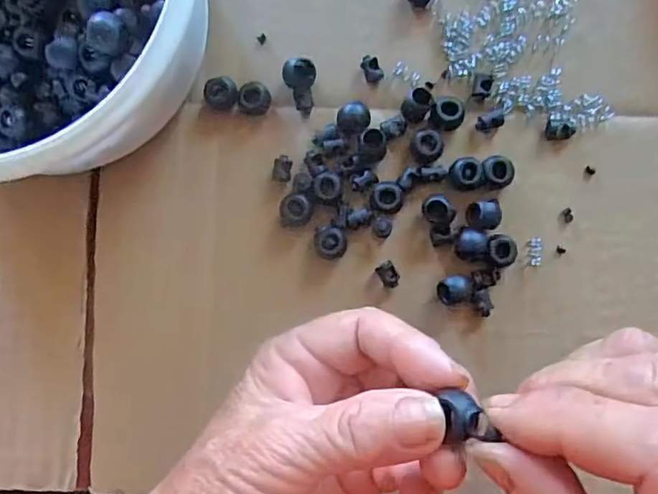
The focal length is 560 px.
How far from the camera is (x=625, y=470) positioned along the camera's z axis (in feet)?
0.431

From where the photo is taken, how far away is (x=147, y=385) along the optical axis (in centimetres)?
27.6

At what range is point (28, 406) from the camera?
27.6 cm

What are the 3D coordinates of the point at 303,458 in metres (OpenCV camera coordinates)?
(-0.008, 0.065, 0.173)

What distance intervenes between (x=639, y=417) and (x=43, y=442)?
0.860ft

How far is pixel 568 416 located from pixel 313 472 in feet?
0.252

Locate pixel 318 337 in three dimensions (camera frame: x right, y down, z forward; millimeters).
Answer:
(-4, 33, 206)

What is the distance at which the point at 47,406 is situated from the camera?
0.276m

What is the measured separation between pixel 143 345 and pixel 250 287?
6.1 cm

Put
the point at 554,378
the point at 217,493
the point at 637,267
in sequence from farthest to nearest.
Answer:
the point at 637,267 > the point at 217,493 > the point at 554,378

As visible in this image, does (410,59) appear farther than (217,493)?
Yes

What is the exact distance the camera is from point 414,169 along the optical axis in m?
0.263

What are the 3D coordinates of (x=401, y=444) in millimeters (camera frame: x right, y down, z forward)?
(21, 57, 163)

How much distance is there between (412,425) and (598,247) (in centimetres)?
15.4

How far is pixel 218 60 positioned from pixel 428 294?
0.149 m

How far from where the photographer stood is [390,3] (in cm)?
26.9

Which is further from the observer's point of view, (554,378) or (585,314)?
(585,314)

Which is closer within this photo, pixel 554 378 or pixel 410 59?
pixel 554 378

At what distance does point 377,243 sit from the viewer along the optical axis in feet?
0.884

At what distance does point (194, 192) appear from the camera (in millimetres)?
275

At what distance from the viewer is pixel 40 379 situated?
275 millimetres

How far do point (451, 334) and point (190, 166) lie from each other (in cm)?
15.0

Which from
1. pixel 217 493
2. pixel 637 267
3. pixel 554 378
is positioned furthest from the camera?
pixel 637 267
